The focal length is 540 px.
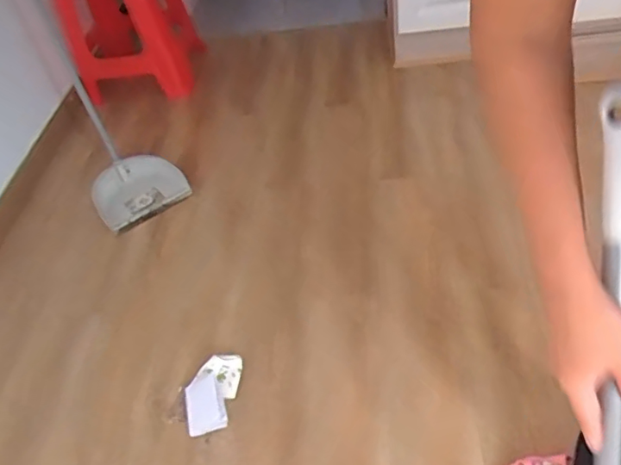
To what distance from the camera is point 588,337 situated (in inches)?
15.06

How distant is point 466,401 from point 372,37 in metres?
1.615

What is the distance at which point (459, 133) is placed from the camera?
1.676 m

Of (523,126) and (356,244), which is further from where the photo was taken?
(356,244)

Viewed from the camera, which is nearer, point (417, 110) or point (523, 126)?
point (523, 126)

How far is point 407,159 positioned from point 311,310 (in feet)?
2.044

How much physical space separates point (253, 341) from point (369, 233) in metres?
0.436

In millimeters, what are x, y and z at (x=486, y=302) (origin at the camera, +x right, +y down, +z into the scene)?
(395, 157, 1193)

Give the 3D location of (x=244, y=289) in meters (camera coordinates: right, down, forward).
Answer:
(-0.161, 0.141, 1.343)

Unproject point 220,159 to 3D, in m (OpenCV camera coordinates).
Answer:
(-0.286, -0.233, 1.747)

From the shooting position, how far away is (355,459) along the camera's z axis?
100.8 centimetres

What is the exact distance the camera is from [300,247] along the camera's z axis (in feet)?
4.730

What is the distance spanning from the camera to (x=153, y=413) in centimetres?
112.5

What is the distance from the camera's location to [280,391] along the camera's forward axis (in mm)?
1130

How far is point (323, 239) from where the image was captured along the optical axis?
1457 mm

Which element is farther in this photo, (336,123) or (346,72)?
(346,72)

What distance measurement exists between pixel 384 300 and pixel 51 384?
0.755 meters

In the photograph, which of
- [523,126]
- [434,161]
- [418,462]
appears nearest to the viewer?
[523,126]

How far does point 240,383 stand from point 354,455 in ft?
0.917

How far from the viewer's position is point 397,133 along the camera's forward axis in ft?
5.801

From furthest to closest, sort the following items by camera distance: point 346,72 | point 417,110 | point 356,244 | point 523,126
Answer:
point 346,72
point 417,110
point 356,244
point 523,126

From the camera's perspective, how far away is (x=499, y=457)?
0.967 metres

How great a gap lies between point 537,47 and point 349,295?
3.216ft
